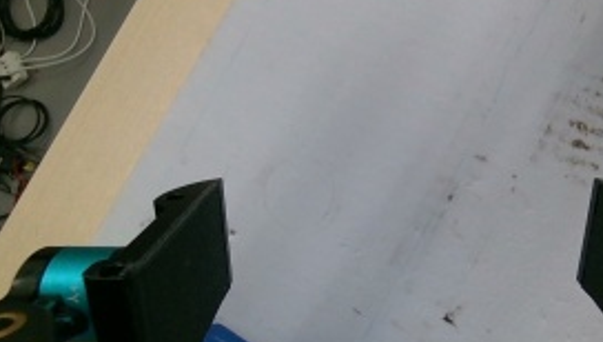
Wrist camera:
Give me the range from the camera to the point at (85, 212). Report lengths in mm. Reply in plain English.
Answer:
The point at (85, 212) lies at roughly 398 mm from the camera.
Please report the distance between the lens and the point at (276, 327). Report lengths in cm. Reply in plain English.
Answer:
From the viewpoint of this photo, the point at (276, 327) is 31.6 cm away.
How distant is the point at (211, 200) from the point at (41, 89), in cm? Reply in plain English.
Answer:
Measured point to point, the point at (41, 89) and the point at (211, 200) are 134.0 cm apart.
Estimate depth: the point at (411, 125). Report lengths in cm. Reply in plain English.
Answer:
From the lens, the point at (411, 125) is about 31.4 cm away.
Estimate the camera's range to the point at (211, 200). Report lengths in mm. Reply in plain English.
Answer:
The point at (211, 200) sits 100 mm from the camera.
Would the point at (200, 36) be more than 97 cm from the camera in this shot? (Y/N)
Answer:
N
